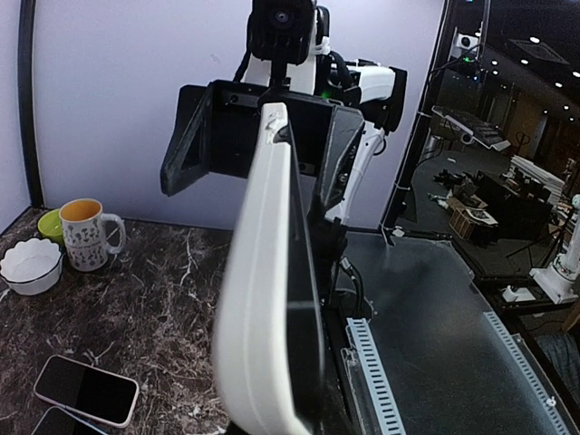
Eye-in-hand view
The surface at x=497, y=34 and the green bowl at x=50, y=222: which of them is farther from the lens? surface at x=497, y=34
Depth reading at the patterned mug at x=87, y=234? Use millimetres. 482
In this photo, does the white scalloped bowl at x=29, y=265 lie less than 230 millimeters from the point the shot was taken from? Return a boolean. False
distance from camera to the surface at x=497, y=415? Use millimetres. 375
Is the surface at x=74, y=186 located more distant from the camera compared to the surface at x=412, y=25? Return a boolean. True
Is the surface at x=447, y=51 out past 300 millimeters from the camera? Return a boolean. True
